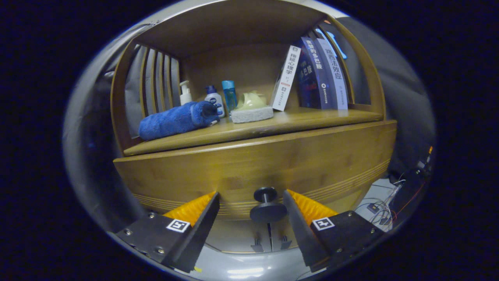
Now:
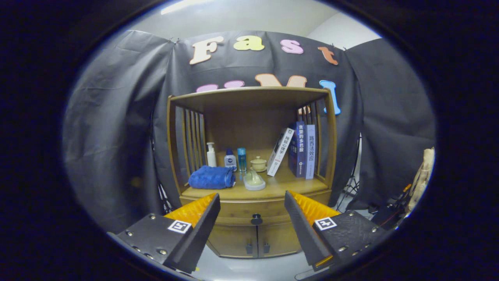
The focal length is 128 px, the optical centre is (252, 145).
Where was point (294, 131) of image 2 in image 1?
[300, 48]
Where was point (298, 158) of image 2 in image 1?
[318, 78]
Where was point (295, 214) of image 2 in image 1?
on the gripper
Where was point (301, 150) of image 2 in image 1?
[318, 66]
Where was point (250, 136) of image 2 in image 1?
[241, 72]
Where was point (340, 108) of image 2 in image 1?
[346, 54]
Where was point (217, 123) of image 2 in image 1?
[195, 65]
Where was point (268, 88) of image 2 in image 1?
out of view
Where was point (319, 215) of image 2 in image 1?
on the gripper
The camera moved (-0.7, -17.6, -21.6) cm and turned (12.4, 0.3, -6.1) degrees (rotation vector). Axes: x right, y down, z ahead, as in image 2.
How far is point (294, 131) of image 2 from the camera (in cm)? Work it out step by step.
Same point in image 1: (300, 48)
Lens distortion: too large to triangulate
Depth ≈ 52.0 cm
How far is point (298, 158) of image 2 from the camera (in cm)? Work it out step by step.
Same point in image 1: (318, 78)
Lens distortion: too large to triangulate
Depth ≈ 49.7 cm
